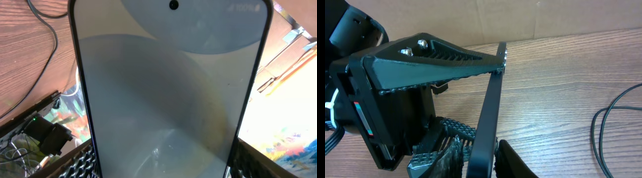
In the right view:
| the cardboard wall seen at <523, 20> depth from viewpoint | 421 millimeters |
| the phone seen at <491, 108> depth from viewpoint | 84 millimeters |
| the surface at <392, 25> depth from viewpoint | 441 millimeters |
| the surface at <504, 32> depth from viewpoint | 457 millimeters |
